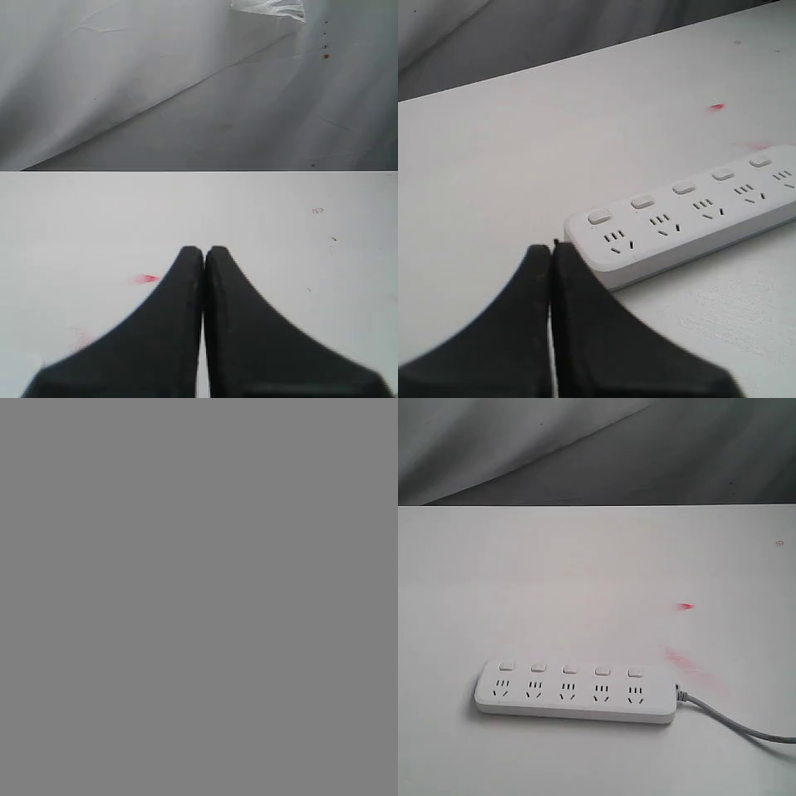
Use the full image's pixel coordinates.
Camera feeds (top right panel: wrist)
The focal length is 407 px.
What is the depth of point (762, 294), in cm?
30.0
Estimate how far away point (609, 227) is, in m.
0.325
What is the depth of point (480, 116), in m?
0.571
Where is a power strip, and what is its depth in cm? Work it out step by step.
Location: (690, 211)
Edges: (683, 179), (709, 252)
Span in pixels = sqrt((709 - 683)^2 + (252 - 179)^2) = 77 px
Real span ≈ 6.9 cm
Depth = focal length * real span / span in pixels = 407 * 6.9 / 77 = 36.5 cm
